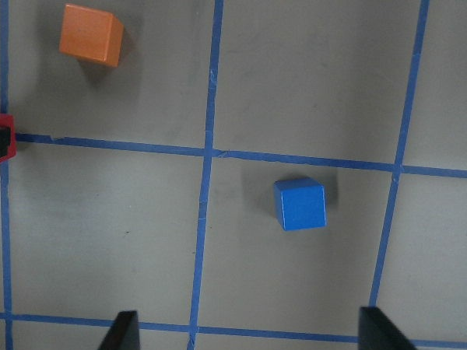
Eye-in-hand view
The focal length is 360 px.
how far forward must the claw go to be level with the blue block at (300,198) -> About 24.7 cm.
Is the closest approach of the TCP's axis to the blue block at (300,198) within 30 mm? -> No.
